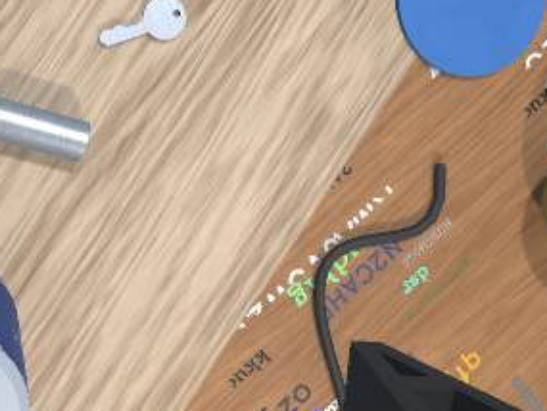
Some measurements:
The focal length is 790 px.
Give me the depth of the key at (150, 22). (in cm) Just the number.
39.7

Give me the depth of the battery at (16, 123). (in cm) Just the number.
36.6

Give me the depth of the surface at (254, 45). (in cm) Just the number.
42.3

